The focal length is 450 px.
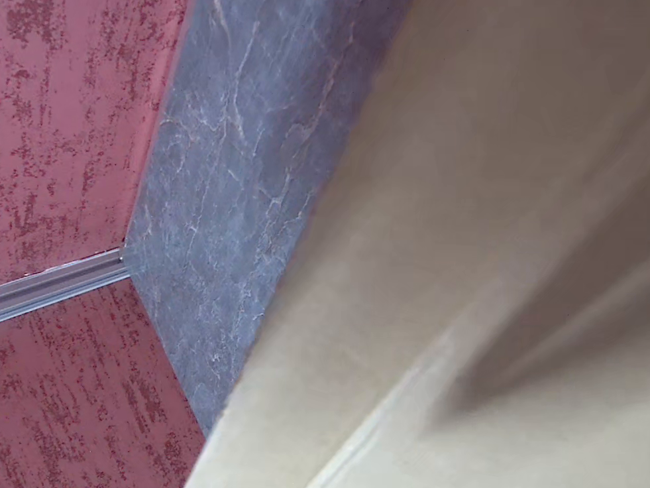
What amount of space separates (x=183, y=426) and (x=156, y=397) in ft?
0.185

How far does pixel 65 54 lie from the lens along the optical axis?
0.342 metres

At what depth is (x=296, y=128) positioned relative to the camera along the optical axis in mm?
294

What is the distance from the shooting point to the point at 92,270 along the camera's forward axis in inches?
25.29

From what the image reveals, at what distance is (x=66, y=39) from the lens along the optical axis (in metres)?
0.333

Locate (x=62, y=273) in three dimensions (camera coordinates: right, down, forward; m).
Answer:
(-0.386, 0.041, 0.615)

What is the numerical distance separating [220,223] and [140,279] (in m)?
0.265

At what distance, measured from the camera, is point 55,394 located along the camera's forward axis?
1.849 feet

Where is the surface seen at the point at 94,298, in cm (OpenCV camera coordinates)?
(-35.6, 7.8, 64.8)

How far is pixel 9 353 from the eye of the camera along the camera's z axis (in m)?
0.557

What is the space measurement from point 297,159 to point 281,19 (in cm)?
7.7

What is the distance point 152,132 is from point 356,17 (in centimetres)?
29.3

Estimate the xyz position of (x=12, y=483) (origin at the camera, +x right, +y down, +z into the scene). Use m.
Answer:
(-0.391, 0.280, 0.496)

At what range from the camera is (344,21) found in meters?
0.247

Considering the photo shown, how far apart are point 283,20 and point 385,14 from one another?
0.250 feet

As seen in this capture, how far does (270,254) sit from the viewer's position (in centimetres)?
35.2

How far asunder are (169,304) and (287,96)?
1.118ft

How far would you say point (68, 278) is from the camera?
24.38 inches
